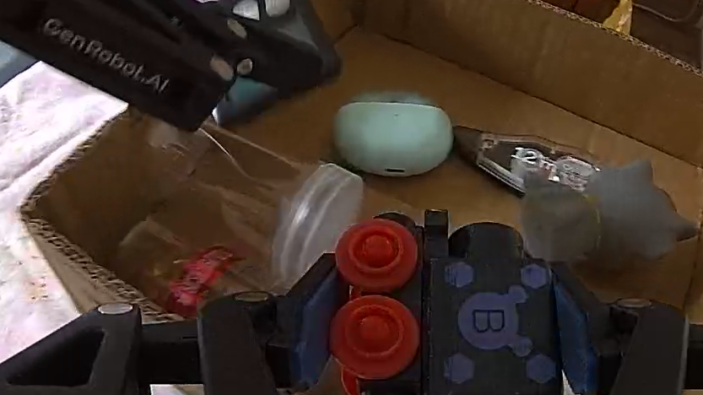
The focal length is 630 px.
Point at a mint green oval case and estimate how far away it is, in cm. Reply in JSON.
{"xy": [392, 136], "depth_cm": 30.3}
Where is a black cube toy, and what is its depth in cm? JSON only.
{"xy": [491, 327], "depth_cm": 12.1}
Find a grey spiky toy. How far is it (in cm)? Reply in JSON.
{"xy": [602, 209], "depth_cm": 26.3}
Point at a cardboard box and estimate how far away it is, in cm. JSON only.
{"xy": [553, 44], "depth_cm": 34.8}
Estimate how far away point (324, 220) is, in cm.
23.0
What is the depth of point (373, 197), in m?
0.298
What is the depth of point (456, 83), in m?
0.373
